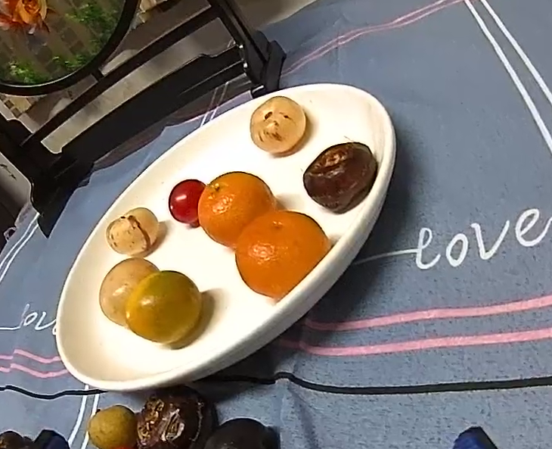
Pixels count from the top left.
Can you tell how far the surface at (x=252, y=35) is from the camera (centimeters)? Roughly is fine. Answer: 46 centimeters, roughly.
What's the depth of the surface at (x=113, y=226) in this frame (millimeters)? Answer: 338 millimeters, roughly.
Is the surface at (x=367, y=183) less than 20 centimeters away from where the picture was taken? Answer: no
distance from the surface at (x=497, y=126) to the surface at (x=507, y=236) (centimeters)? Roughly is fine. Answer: About 8 centimeters, straight-line.
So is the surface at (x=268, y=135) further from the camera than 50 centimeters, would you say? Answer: no
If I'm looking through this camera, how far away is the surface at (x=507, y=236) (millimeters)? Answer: About 187 millimeters.
